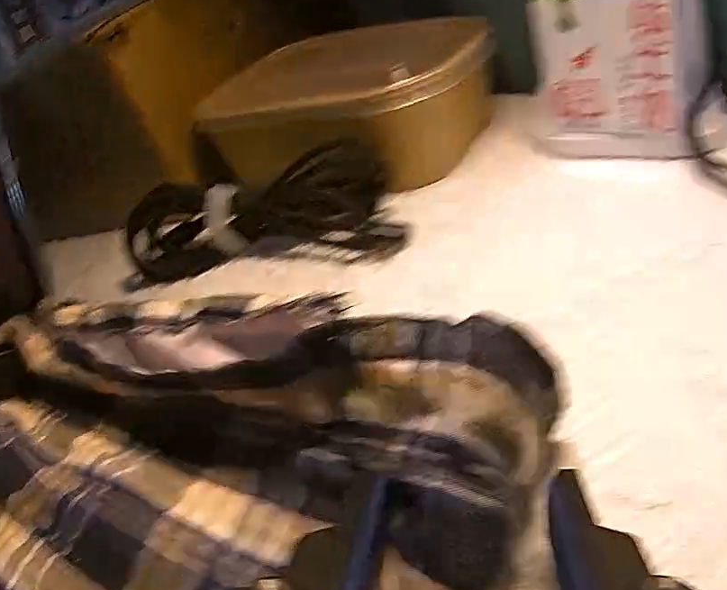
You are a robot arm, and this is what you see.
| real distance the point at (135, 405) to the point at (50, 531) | 4 centimeters |
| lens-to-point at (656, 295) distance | 17 centimeters |
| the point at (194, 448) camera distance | 14 centimeters |
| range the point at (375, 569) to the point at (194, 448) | 7 centimeters |
